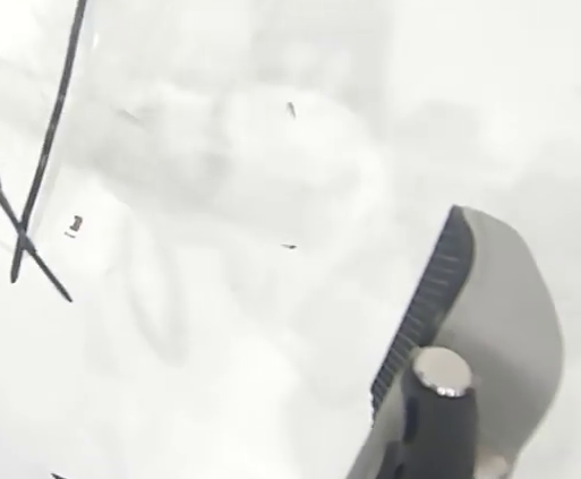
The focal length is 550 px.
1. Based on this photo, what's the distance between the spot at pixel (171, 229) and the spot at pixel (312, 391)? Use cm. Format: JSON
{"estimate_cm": 8.6}
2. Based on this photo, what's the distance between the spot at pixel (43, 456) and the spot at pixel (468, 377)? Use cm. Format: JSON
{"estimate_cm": 28.4}
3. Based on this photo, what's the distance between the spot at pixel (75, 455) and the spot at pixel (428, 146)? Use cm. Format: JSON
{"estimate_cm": 24.4}
